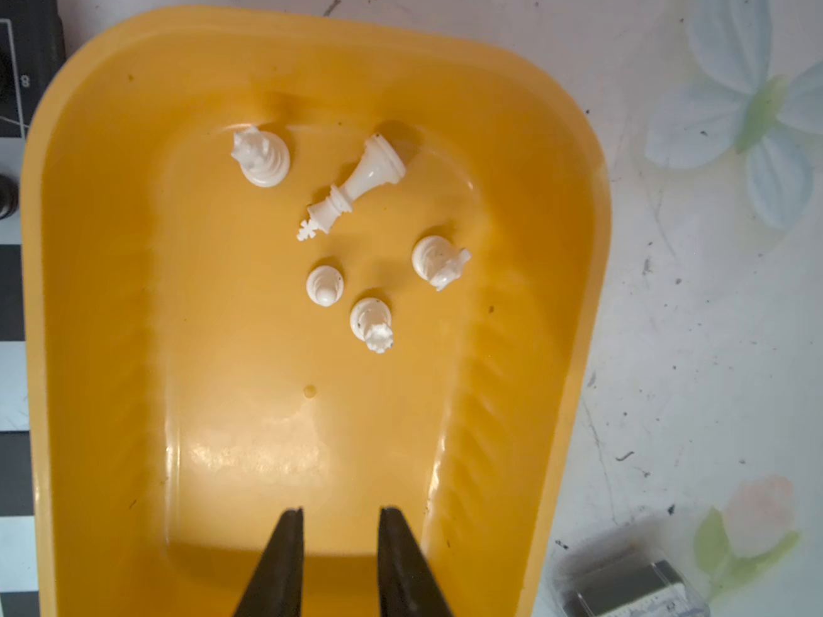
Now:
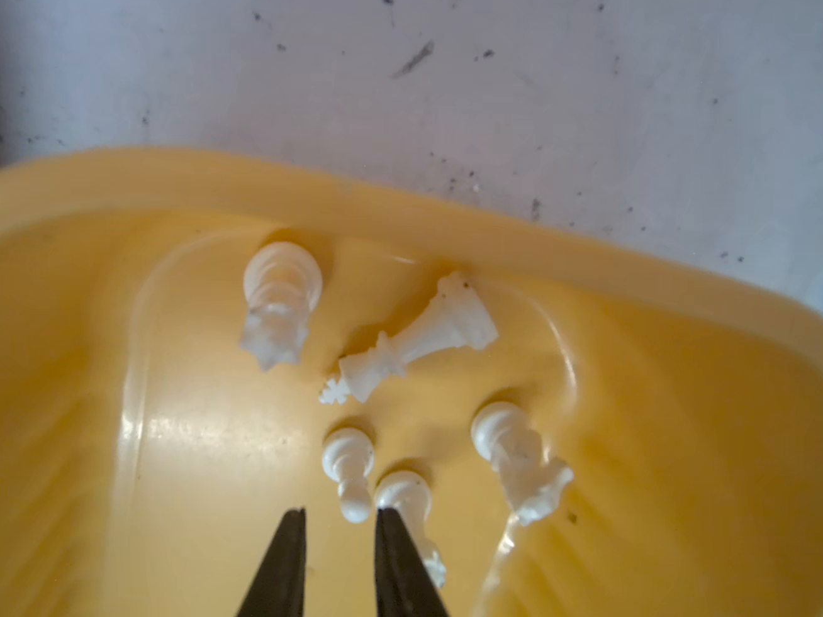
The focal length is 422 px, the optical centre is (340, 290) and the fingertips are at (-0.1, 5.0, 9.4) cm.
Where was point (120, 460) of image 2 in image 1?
[172, 303]
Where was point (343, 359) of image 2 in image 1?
[310, 207]
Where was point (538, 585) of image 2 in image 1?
[482, 375]
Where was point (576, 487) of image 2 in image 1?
[488, 287]
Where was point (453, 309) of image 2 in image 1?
[374, 155]
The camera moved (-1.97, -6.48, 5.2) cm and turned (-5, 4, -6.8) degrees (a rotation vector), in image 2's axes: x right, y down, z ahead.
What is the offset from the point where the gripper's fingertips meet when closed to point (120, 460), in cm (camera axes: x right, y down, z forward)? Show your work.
Same point in image 1: (172, 303)
Lens distortion: small
Without the rotation = (172, 303) rotated by (5, -4, 6.8) degrees = (138, 244)
Parallax in y = 244 − 460 = -216 px
Pixels from centre = 244 − 290 = -46 px
Depth = (focal length × move down − pixels from centre × move ahead) ÷ parallax = (422 × (-6.48) − (-46) × 5.2) ÷ (-216) = (-2734.56 − (-239.2)) ÷ (-216) = -2495.36 ÷ (-216) = 11.6 cm
Right of the camera ≈ -6.1 cm
Down from the camera ≈ 4.3 cm
Offset = (right, down, depth) − fingertips = (-6.1, 4.3, 11.6) − (-0.1, 5.0, 9.4) = (-6.0, -0.7, 2.2) cm
If I closed now, would that point be between the fingertips? no
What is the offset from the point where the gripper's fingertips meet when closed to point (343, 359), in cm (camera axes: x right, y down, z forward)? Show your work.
Same point in image 1: (310, 207)
Lens distortion: small
Without the rotation = (310, 207) rotated by (5, -4, 6.8) degrees = (292, 162)
Parallax in y = 162 − 359 = -197 px
Pixels from centre = 162 − 290 = -128 px
Depth = (focal length × move down − pixels from centre × move ahead) ÷ parallax = (422 × (-6.48) − (-128) × 5.2) ÷ (-197) = (-2734.56 − (-665.6)) ÷ (-197) = -2068.96 ÷ (-197) = 10.5 cm
Right of the camera = (x − centre x) × depth ÷ focal length = (343 − 340) × 10.5 ÷ 422 = 0.1 cm
Down from the camera = (y − centre y) × depth ÷ focal length = (359 − 290) × 10.5 ÷ 422 = 1.7 cm
Offset = (right, down, depth) − fingertips = (0.1, 1.7, 10.5) − (-0.1, 5.0, 9.4) = (0.2, -3.3, 1.1) cm
If I closed now, would that point be between the fingertips? no
